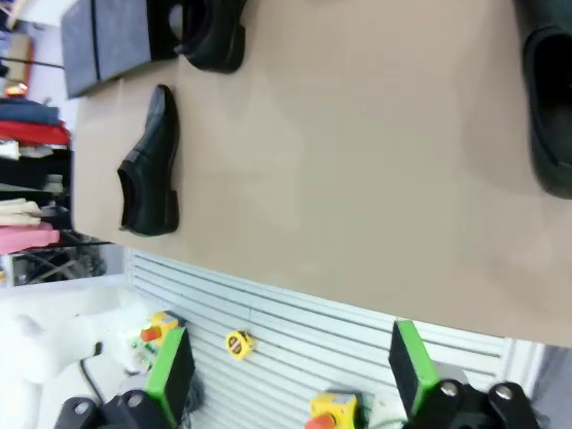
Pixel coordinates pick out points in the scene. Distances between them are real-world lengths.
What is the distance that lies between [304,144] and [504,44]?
275mm

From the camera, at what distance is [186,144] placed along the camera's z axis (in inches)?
24.64

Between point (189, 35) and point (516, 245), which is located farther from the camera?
point (189, 35)

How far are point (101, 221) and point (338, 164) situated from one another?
0.67m

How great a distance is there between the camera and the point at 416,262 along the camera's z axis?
0.39m

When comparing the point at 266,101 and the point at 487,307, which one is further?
the point at 266,101

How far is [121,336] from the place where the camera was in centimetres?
87.2

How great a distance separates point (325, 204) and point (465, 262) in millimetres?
184

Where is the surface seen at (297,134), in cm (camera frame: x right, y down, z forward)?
(1.5, -10.5, 48.3)

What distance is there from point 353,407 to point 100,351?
65.1 centimetres

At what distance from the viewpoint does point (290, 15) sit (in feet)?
1.58

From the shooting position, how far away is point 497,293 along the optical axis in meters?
0.34

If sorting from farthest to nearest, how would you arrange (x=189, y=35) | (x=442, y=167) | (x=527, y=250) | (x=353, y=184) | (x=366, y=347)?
(x=366, y=347) → (x=189, y=35) → (x=353, y=184) → (x=442, y=167) → (x=527, y=250)

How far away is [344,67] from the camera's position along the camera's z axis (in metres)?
0.43

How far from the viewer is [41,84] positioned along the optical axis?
4393 mm

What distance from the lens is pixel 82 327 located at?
812mm

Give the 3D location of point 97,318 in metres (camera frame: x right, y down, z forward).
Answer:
(-0.489, 0.266, 0.856)

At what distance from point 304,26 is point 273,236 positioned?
0.29m

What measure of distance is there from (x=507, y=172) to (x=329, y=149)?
213 millimetres

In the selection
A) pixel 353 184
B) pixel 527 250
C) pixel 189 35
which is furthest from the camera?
pixel 189 35

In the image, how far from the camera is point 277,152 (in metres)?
0.51

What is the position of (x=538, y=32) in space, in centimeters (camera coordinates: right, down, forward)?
(19.3, -14.1, 21.5)

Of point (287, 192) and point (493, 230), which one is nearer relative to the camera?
point (493, 230)
